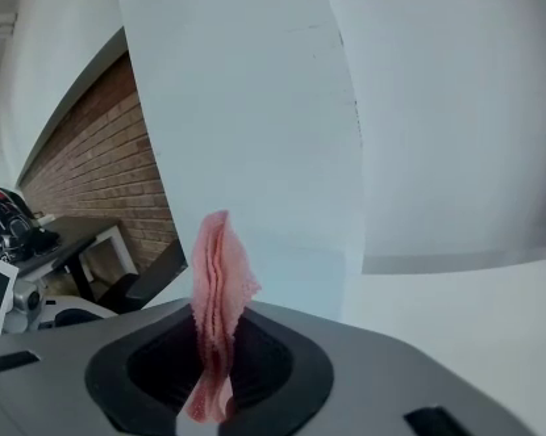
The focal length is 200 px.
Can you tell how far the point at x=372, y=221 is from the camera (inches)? 19 inches
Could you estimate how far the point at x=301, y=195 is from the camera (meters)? 0.32 meters
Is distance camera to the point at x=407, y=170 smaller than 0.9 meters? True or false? true
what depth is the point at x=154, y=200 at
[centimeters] 71 centimeters
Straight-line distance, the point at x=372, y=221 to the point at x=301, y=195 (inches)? 11 inches
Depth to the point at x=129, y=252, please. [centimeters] 97 centimeters
